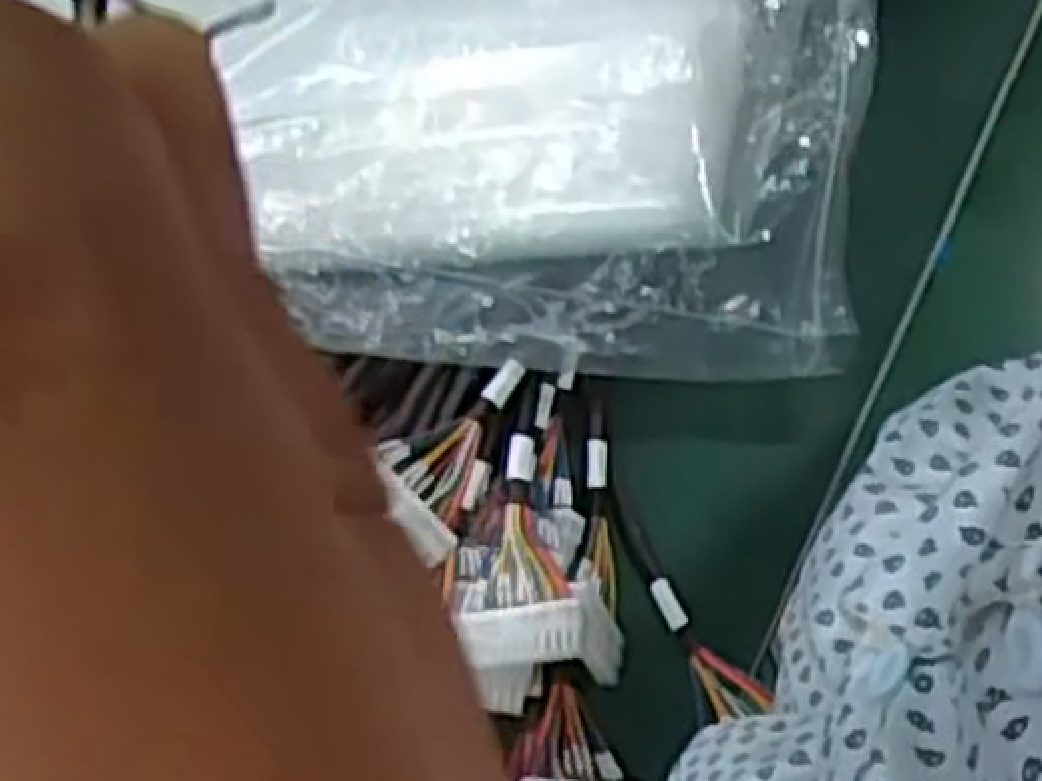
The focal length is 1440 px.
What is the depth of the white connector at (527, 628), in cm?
54.6
